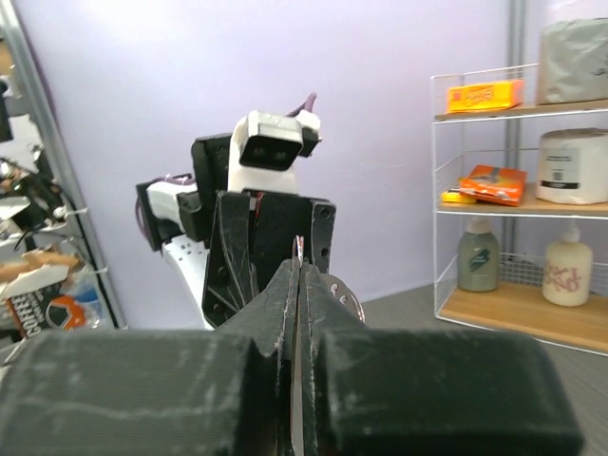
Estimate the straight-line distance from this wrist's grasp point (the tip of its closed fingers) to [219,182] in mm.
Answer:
220

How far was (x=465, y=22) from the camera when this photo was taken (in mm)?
810

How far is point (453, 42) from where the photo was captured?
0.817 metres

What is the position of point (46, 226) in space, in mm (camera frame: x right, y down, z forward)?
(-502, -2, 713)

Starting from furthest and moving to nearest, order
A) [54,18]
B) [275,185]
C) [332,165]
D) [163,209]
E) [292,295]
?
[332,165], [54,18], [163,209], [275,185], [292,295]

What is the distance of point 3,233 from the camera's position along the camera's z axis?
0.658 meters

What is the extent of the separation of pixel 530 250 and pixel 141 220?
0.925 m

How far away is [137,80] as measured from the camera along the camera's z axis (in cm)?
69.6

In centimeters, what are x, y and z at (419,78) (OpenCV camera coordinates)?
(25.4, -33.3, 82.5)

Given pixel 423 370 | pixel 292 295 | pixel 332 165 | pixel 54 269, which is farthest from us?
pixel 54 269

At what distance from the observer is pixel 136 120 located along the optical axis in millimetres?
716

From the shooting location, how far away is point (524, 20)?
0.831 meters

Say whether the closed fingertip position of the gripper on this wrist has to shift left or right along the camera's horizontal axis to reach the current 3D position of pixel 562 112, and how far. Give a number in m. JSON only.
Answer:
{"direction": "right", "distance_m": 0.383}

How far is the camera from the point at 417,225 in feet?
3.097

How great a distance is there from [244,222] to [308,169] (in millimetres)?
581

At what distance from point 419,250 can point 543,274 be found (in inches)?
11.24

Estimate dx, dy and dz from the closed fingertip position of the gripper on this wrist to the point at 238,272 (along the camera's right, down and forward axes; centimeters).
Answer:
(-4.3, 1.3, 10.7)

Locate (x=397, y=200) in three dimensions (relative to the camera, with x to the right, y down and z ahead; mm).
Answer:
(225, -65, 910)

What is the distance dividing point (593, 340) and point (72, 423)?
2.676 ft

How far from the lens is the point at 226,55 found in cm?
72.0

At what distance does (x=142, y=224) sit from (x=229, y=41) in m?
0.386

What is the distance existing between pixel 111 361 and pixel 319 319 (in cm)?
6.0

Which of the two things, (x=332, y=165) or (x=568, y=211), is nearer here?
(x=568, y=211)

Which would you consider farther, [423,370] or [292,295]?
[292,295]

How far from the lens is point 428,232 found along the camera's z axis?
3.144 feet

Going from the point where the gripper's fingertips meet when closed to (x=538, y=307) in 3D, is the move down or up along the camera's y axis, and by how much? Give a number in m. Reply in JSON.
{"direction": "down", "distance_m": 0.142}
